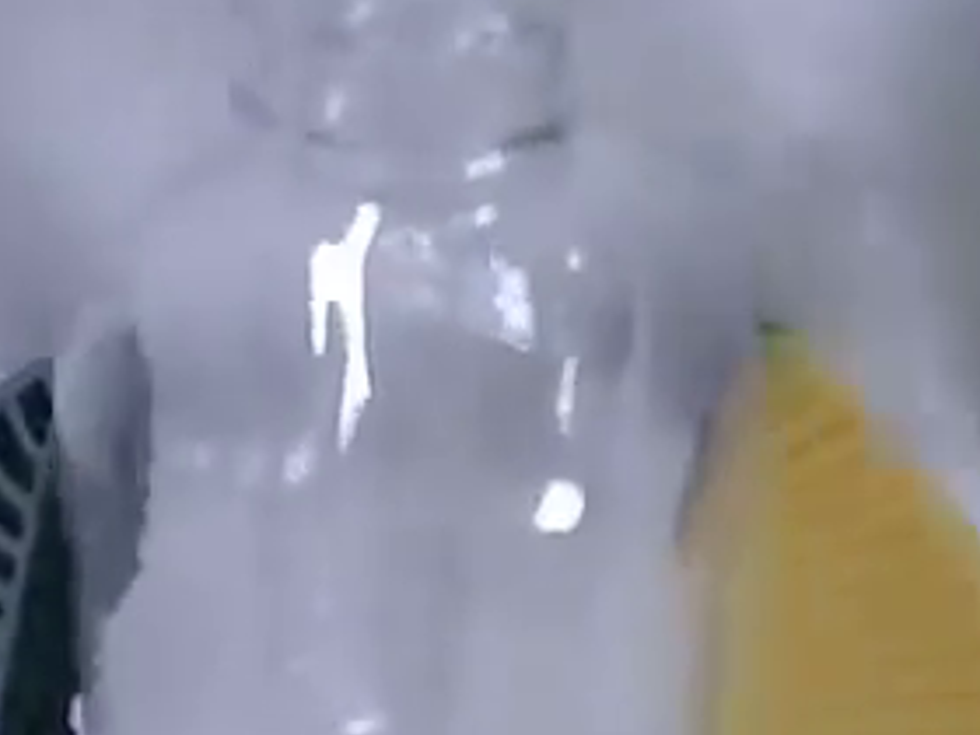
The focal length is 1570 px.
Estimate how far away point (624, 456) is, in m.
0.125
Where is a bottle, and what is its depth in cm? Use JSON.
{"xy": [393, 306], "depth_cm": 12.1}
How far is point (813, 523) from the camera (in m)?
0.106
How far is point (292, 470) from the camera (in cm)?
12.6
